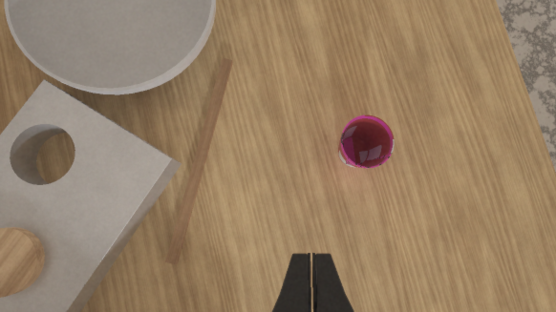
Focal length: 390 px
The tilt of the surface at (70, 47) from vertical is 61 degrees.
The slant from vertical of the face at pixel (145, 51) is 90 degrees.
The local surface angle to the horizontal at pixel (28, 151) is 90 degrees.
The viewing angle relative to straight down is 8 degrees.
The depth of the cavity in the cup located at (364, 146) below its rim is 6 centimeters.
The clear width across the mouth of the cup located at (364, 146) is 4 centimeters.
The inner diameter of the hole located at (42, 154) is 5 centimeters.
